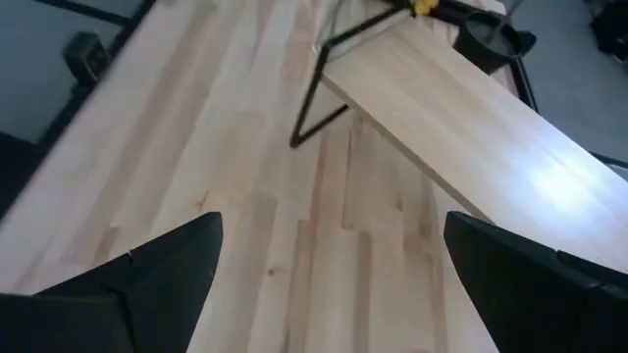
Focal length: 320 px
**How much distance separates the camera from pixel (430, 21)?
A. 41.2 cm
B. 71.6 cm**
B

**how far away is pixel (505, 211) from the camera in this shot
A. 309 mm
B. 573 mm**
A

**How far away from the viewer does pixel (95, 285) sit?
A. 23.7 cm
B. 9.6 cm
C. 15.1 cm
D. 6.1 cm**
D

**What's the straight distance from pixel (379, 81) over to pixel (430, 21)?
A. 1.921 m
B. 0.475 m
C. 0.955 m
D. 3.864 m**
B

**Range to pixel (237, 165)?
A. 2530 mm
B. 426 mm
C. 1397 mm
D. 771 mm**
B

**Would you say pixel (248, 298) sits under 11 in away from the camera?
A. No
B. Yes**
A

